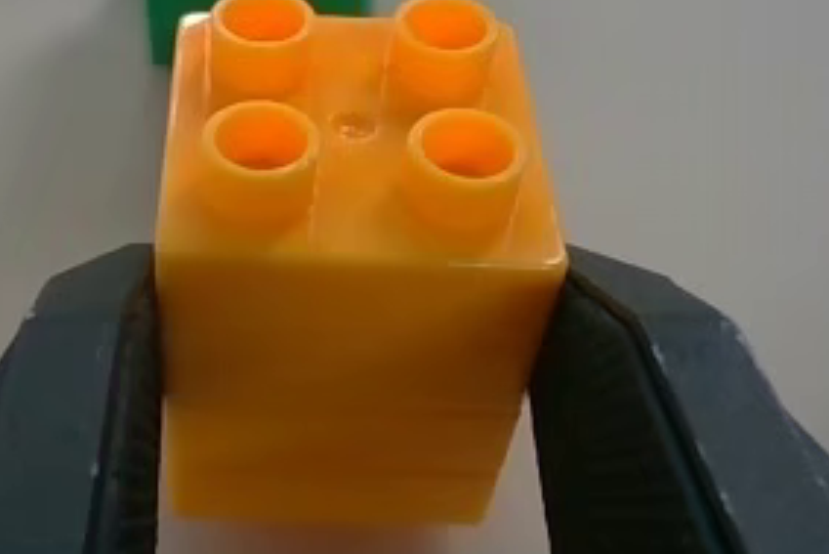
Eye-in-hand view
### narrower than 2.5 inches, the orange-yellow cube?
Yes

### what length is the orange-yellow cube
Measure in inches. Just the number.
1.8

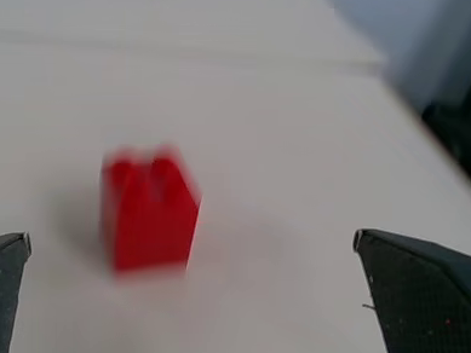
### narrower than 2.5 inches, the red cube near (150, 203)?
Yes

